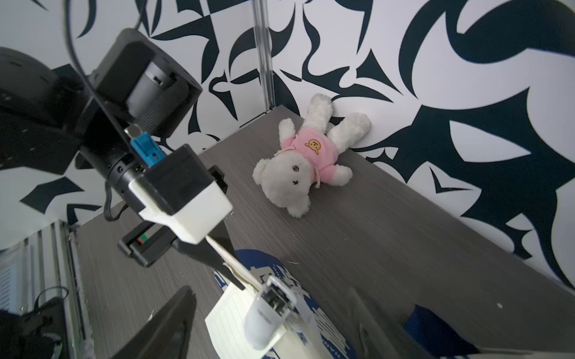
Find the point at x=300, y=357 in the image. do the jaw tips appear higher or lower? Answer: The jaw tips are higher in the image.
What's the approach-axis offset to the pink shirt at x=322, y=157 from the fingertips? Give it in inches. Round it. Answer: Around 15 inches forward.
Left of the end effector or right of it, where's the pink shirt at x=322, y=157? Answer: It's right for the pink shirt at x=322, y=157.
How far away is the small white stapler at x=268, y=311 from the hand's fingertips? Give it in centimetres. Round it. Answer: My estimate: 5 centimetres.
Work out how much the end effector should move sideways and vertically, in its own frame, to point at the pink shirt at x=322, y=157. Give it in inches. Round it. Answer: It's 4 inches right and 3 inches down in the gripper's frame.
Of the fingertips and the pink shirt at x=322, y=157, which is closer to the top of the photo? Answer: The pink shirt at x=322, y=157 is closer to the top edge than the fingertips.
